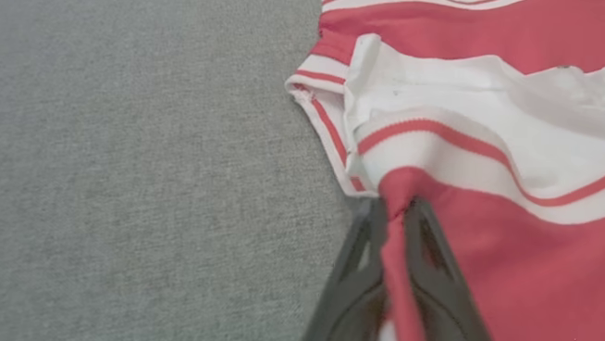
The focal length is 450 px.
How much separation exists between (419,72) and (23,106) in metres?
0.175

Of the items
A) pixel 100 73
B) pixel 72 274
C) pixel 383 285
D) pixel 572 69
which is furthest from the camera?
pixel 100 73

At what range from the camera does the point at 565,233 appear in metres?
0.126

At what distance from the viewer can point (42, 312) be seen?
5.89 inches

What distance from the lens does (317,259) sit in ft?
0.488

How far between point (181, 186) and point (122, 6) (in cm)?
16.5

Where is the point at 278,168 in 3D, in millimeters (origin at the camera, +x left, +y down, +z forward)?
(8, -1, 176)

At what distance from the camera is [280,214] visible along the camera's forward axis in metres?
0.162

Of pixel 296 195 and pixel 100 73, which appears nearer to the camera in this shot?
pixel 296 195

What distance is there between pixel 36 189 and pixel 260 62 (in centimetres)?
10.5

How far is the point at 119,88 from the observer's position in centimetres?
22.3

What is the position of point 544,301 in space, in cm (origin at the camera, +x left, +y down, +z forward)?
(-6.5, 3.6, 11.2)

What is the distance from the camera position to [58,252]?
0.536 feet

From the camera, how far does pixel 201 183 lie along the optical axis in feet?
0.579

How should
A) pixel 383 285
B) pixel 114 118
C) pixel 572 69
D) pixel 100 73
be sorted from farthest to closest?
pixel 100 73, pixel 114 118, pixel 572 69, pixel 383 285

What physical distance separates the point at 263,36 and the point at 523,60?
13.2cm

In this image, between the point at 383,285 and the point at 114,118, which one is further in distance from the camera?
the point at 114,118

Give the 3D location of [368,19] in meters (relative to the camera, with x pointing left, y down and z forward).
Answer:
(-0.033, -0.074, 0.222)

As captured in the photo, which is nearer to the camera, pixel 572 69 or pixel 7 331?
pixel 7 331

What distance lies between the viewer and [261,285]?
5.73 inches

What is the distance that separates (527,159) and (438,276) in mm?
97

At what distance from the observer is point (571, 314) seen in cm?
10.9

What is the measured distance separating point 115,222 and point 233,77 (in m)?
0.086
